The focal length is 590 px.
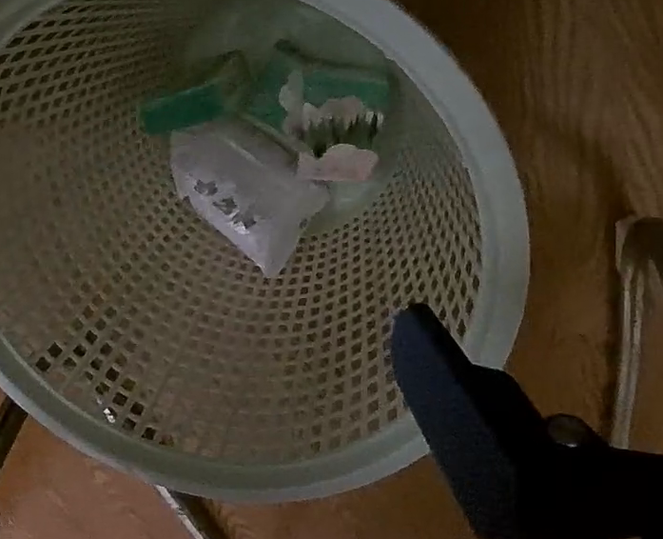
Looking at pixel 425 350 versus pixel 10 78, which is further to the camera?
pixel 10 78

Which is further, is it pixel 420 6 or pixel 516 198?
pixel 420 6

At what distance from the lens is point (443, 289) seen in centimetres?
26.9

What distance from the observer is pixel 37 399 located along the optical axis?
255 millimetres

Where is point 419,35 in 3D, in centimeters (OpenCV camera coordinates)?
(2.7, -6.5, 15.8)

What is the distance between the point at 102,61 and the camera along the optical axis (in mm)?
264

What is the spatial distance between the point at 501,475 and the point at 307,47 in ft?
1.092

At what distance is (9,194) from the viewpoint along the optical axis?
0.243m

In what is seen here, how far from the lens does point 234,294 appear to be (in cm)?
36.2

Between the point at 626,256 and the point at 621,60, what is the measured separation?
0.478 ft

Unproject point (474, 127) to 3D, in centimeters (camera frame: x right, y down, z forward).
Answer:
(4.4, -4.1, 17.0)

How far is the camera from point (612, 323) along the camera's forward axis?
1.545 ft

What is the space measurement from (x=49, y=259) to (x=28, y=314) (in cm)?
3.3

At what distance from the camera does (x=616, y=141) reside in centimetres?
39.1

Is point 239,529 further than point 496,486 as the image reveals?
Yes

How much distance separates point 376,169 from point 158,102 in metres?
0.155

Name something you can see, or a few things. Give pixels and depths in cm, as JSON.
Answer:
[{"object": "white printed packet", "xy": [243, 209], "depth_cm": 37.5}, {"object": "green wrapper", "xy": [301, 89], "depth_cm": 36.9}]

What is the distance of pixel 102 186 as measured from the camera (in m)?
0.320
